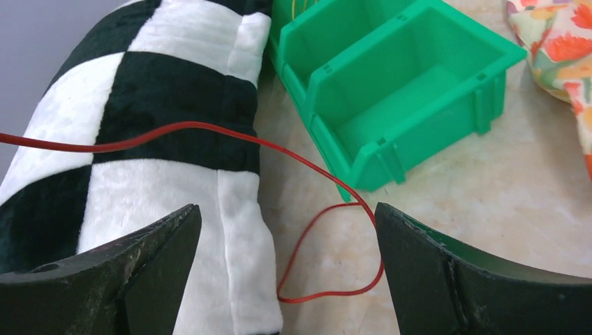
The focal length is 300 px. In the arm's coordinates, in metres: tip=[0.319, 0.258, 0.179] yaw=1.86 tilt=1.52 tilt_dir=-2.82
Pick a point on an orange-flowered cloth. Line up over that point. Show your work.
Orange-flowered cloth: at (551, 22)
Spot straight below the gripper: (378, 291)
Error right in the picture: about 0.209 m
Error up in the picture: about 0.201 m
Picture right, in the arm's axes = (cos(yaw), sin(yaw)) = (cos(1.86), sin(1.86)) = (-0.285, 0.958)
Picture up, in the arm's axes = (-sin(yaw), cos(yaw)) = (-0.958, -0.285)
Move = error right * picture right + error up * picture up = 0.209 * (-0.285, 0.958) + 0.201 * (-0.958, -0.285) = (-0.252, 0.143) m
New position = tip + move = (0.319, 0.258) + (-0.252, 0.143) = (0.067, 0.401) m
Distance to move = sqrt((-0.252)^2 + 0.143^2) = 0.290 m
Lined up already (within 0.02 m)? 0.290 >= 0.02, so no
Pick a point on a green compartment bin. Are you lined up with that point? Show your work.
Green compartment bin: at (391, 66)
Spot straight below the gripper: (378, 291)
Error right in the picture: about 0.066 m
Error up in the picture: about 0.215 m
Picture right, in the arm's axes = (cos(yaw), sin(yaw)) = (cos(1.86), sin(1.86)) = (-0.285, 0.958)
Picture up, in the arm's axes = (-sin(yaw), cos(yaw)) = (-0.958, -0.285)
Move = error right * picture right + error up * picture up = 0.066 * (-0.285, 0.958) + 0.215 * (-0.958, -0.285) = (-0.225, 0.002) m
New position = tip + move = (0.319, 0.258) + (-0.225, 0.002) = (0.094, 0.260) m
Distance to move = sqrt((-0.225)^2 + 0.002^2) = 0.225 m
Lined up (within 0.02 m)? 0.225 >= 0.02, so no
